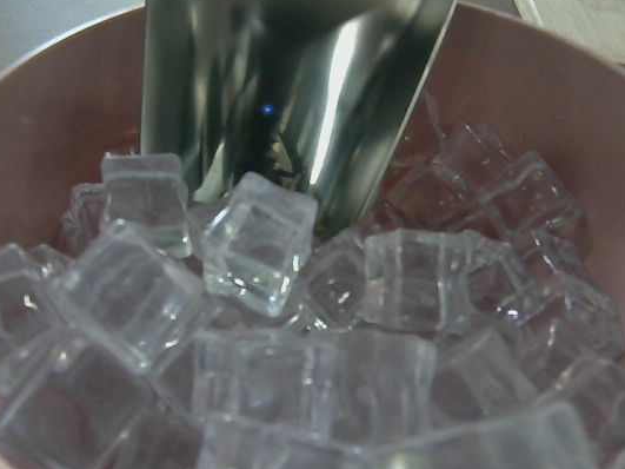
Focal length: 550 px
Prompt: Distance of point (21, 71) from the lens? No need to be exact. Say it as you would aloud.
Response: Seventeen centimetres.

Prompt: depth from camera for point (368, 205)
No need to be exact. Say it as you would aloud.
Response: Nineteen centimetres.

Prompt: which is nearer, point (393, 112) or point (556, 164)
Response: Point (393, 112).

